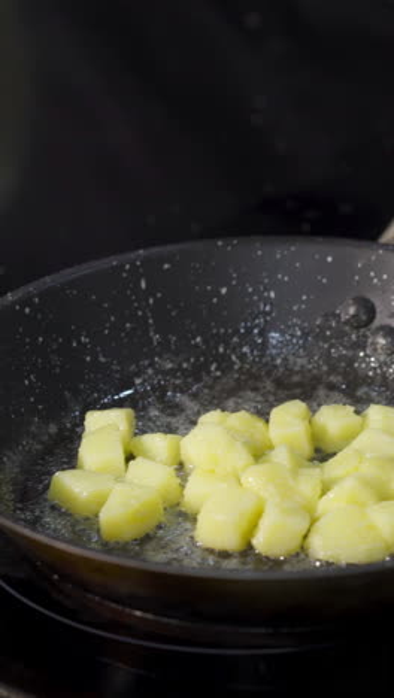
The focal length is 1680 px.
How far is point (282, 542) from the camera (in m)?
0.580
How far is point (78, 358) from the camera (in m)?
0.710
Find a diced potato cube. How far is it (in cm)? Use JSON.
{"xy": [346, 537], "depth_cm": 56.9}
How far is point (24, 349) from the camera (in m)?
0.688
